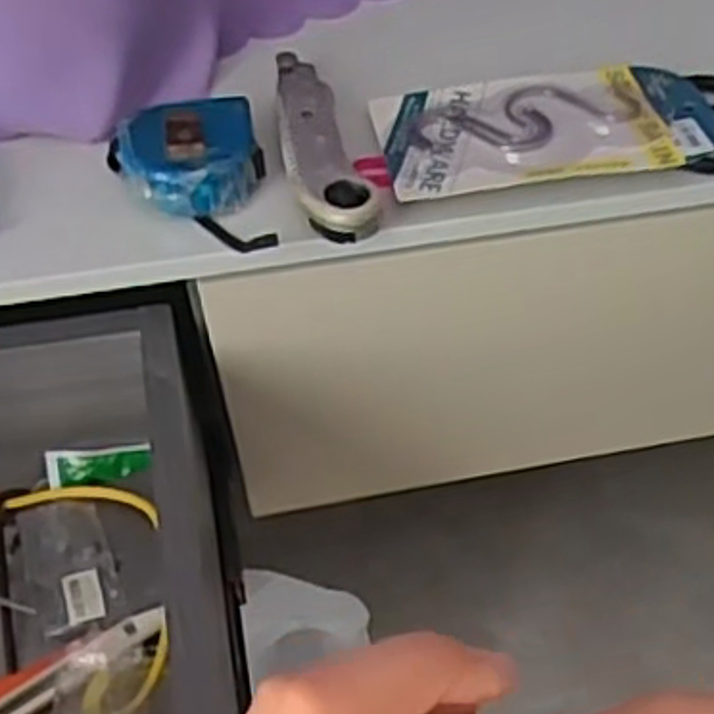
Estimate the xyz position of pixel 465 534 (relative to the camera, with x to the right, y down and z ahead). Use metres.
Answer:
(0.100, 0.163, 0.971)

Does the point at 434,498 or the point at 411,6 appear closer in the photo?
the point at 411,6

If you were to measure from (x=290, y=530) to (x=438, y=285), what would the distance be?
26.4 centimetres

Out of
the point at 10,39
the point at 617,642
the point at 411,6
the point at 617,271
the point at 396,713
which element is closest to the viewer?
the point at 396,713

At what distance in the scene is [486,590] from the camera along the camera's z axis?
954 mm

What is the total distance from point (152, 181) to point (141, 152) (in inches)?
0.69

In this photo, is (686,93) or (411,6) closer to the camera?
(686,93)

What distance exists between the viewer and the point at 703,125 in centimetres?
57.4

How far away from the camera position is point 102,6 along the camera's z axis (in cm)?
56.3

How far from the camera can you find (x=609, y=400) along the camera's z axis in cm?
87.2

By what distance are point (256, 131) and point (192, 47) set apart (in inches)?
2.47

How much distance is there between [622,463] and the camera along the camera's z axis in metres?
1.002

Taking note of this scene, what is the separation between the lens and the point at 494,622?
0.944 metres

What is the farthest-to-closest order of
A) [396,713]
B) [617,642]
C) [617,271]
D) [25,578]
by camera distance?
[617,642] > [617,271] > [25,578] > [396,713]

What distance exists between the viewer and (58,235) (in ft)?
1.833

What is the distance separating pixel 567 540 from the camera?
3.188ft

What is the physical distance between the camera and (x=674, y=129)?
577 millimetres

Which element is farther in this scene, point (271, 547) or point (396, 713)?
point (271, 547)

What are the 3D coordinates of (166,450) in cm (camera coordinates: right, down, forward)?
(-9.5, 4.7, 54.4)

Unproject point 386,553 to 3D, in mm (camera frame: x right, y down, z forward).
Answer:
(27, 179, 962)

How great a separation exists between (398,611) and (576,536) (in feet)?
0.596

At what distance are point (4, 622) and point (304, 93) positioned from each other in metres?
0.344

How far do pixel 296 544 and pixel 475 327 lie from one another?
0.840 ft
